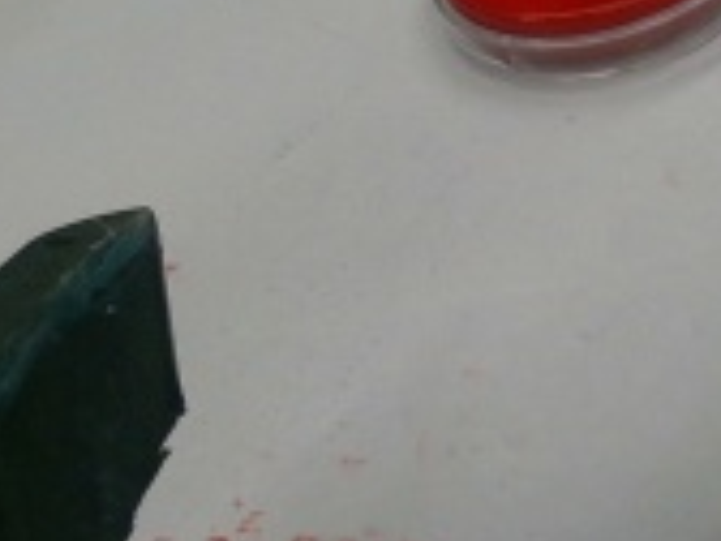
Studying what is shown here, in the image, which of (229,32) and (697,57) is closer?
(697,57)

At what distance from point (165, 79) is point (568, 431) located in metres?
0.168

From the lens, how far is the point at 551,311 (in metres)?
0.170

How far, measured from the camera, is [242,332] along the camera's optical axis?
198 millimetres

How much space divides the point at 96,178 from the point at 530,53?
0.119m

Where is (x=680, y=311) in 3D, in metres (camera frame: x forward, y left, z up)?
(0.159, -0.056, -0.007)

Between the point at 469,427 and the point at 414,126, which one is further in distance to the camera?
the point at 414,126

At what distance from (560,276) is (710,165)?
0.037 m

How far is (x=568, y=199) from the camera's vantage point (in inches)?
7.28

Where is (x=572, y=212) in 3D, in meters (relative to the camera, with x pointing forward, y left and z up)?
(0.182, -0.042, 0.011)

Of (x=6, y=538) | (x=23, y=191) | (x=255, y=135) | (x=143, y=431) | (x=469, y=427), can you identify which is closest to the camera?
(x=6, y=538)

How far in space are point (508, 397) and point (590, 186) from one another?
0.161 ft

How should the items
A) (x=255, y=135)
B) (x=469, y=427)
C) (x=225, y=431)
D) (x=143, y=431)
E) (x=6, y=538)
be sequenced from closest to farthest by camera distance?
1. (x=6, y=538)
2. (x=143, y=431)
3. (x=469, y=427)
4. (x=225, y=431)
5. (x=255, y=135)

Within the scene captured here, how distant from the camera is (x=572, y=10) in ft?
0.647

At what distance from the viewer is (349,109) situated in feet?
0.755

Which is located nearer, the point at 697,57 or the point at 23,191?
the point at 697,57

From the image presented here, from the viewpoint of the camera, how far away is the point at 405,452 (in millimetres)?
164

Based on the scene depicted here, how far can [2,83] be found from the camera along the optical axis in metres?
0.306

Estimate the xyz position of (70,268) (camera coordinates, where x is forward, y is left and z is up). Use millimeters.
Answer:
(92, 27, 0)

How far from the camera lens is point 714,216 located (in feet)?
0.550

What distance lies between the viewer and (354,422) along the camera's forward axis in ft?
0.566

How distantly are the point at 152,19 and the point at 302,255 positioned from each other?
0.126m

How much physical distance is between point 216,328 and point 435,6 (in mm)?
103
